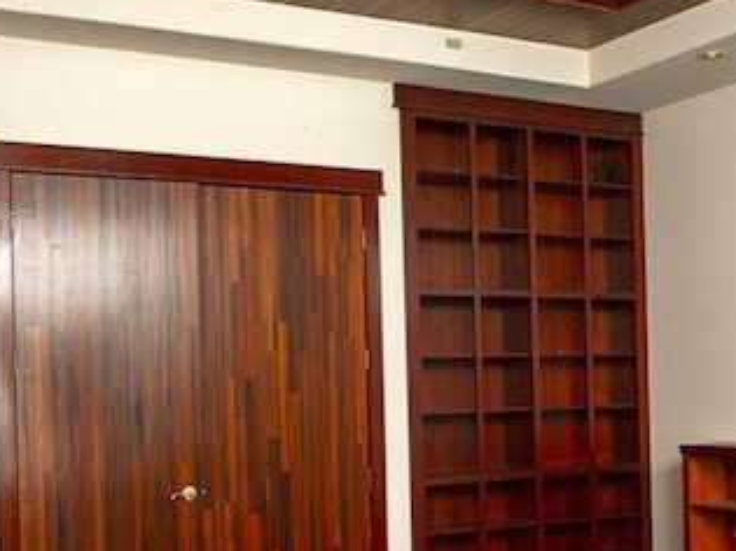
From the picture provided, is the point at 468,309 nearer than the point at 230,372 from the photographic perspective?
No

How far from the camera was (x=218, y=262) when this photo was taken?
512 centimetres

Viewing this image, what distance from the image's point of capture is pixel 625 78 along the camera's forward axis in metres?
5.94

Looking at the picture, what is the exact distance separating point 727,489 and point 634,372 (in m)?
0.90

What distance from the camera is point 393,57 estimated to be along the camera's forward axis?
5357 mm

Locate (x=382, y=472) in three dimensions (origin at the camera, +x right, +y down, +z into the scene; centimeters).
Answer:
(7, 103, 551)

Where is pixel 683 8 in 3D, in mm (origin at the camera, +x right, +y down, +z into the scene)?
(1490, -1266, 5506)

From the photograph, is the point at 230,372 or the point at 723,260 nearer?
the point at 230,372

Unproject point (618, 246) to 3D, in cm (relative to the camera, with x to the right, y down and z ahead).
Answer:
(149, -16, 671)

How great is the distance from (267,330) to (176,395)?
1.92 ft

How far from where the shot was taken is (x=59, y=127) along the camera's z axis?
477 centimetres

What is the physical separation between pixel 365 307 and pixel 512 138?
149cm

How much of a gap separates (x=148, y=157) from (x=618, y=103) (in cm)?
290

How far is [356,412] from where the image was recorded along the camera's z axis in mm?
5476

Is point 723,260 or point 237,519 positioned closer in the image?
point 237,519

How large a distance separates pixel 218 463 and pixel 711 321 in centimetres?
296

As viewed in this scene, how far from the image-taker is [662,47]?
5683 mm

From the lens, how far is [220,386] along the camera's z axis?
5.05m

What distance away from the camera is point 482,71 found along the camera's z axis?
565 cm

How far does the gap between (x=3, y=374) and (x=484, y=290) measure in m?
2.73

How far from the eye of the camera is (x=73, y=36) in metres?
4.71
